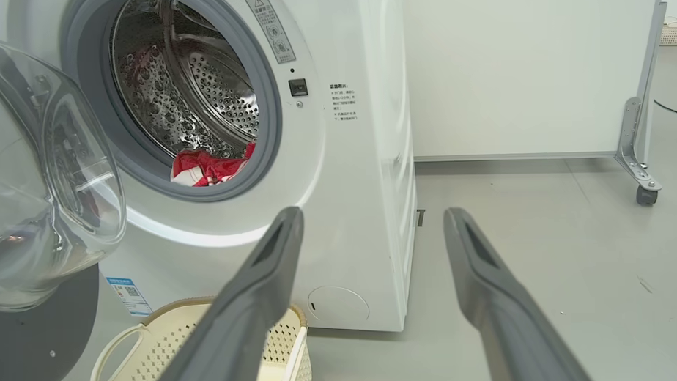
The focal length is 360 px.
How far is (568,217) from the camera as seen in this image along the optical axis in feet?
2.79

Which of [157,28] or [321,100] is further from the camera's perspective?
[157,28]

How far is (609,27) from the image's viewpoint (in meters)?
0.79

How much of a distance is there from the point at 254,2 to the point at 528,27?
70.9cm

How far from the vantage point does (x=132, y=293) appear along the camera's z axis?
0.72m

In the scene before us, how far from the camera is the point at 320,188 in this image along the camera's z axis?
1.626ft

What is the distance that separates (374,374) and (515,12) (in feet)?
2.75

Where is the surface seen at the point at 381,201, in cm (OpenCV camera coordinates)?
(5.8, 1.4, 48.3)

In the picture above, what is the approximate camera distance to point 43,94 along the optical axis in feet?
1.19

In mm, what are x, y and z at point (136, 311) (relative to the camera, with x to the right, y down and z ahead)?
(-419, 251, 749)

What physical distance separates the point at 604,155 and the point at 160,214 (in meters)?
1.10

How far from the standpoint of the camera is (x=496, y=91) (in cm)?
92.3

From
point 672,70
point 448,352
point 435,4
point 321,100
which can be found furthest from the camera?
point 672,70

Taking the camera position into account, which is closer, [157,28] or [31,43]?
[31,43]

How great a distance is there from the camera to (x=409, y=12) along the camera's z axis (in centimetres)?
87.6

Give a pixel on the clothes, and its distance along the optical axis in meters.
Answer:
(208, 168), 0.578 meters

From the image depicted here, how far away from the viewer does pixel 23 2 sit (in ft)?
1.61

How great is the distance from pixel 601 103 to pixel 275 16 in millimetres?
881
